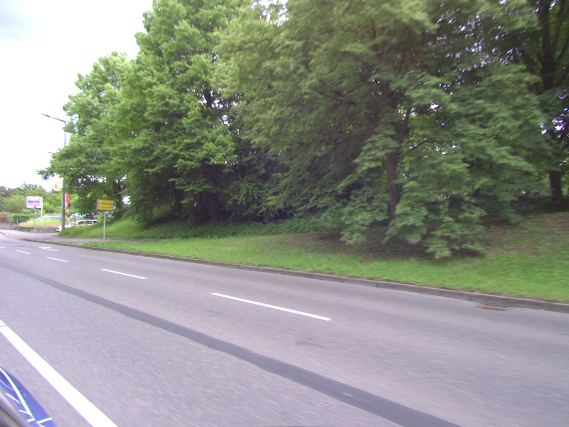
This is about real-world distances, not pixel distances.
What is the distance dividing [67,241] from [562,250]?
101ft

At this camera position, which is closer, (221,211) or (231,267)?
(231,267)

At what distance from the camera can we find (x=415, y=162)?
10.5m

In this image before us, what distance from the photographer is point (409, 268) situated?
890 centimetres

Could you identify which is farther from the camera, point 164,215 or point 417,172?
point 164,215

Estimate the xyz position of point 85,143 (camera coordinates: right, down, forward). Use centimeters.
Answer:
(-1684, -576, 3069)

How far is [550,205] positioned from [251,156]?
15.6 metres

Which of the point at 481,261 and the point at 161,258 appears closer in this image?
the point at 481,261

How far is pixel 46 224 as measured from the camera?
45350 millimetres

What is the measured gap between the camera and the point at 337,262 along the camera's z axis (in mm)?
10332

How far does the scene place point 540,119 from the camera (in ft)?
30.7

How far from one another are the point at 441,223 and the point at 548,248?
286cm

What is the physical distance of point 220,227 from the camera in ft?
79.0

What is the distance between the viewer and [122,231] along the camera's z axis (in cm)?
2951

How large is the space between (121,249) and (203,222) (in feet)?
29.5

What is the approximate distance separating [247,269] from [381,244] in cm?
474

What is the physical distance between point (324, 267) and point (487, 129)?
222 inches

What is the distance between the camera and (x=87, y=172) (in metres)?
37.2

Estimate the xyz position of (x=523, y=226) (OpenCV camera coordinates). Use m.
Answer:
(7.52, 0.40, 10.90)

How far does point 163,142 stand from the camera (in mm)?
22368

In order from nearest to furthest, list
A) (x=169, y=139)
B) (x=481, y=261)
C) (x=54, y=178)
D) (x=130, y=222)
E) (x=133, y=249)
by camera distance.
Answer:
(x=481, y=261)
(x=133, y=249)
(x=169, y=139)
(x=130, y=222)
(x=54, y=178)

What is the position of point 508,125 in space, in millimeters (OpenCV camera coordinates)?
(7170, -2738, 11121)

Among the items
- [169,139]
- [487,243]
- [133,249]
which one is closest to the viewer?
[487,243]
